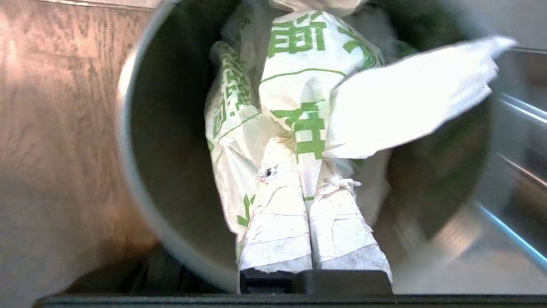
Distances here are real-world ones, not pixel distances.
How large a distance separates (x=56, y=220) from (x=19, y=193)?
0.083m

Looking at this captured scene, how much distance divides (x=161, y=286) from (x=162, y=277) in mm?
14

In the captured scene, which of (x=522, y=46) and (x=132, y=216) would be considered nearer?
(x=522, y=46)

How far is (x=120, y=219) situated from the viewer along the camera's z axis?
1.814 feet

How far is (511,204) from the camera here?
36.0 centimetres

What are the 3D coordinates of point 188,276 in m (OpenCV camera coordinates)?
(-0.143, 0.201, 0.456)

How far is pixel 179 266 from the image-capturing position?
18.15 inches

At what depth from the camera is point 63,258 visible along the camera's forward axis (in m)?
0.609

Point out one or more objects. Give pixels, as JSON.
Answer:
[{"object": "trash bag", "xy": [299, 77]}]

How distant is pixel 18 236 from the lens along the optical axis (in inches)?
23.10

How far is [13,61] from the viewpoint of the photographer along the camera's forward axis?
43.8cm

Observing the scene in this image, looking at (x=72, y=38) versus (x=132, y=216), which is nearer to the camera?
(x=72, y=38)

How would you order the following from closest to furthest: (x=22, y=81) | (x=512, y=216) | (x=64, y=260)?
1. (x=512, y=216)
2. (x=22, y=81)
3. (x=64, y=260)

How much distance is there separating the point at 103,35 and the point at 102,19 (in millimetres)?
23

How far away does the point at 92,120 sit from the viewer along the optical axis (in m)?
0.470

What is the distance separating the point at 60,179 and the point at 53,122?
0.115m

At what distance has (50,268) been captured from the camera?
0.624 m

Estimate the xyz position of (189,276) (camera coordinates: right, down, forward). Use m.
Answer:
(-0.140, 0.202, 0.455)
